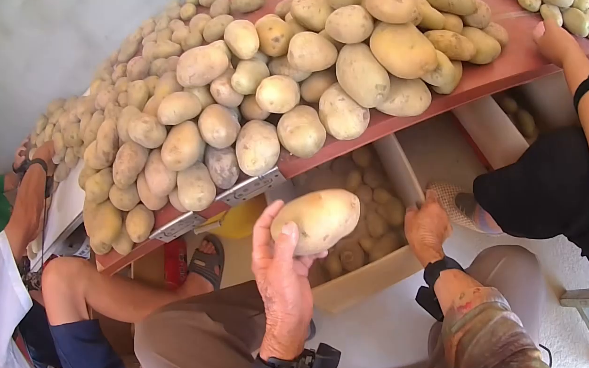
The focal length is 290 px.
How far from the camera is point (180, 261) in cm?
87.6

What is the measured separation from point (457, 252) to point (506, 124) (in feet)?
1.17

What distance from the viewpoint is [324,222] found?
0.997ft

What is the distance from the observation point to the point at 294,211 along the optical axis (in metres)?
0.31

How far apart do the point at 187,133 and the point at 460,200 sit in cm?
62.4

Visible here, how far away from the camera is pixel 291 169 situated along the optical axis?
0.42 metres

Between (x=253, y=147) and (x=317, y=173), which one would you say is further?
(x=317, y=173)

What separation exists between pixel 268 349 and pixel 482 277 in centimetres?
29.3

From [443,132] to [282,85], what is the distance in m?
0.63

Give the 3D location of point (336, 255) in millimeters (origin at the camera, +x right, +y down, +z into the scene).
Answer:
(103, 177, 699)

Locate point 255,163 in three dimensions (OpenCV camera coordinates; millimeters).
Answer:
(-50, -26, 363)

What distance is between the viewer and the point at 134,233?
410 millimetres

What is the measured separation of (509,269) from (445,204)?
1.289ft

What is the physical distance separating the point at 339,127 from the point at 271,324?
24.8cm

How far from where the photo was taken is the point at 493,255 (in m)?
0.32

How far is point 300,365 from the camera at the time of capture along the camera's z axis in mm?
286

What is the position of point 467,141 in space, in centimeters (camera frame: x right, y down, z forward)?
(49.4, -13.3, 72.9)

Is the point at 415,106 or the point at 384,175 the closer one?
the point at 415,106

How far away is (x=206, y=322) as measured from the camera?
14.72 inches

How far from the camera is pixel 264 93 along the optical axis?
343mm
